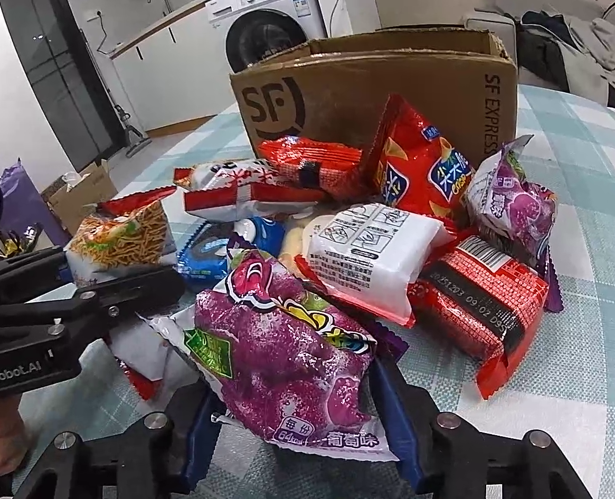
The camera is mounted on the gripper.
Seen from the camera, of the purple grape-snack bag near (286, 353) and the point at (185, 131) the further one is the point at (185, 131).
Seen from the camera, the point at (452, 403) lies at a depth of 122 millimeters.
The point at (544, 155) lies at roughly 251 millimeters from the camera.
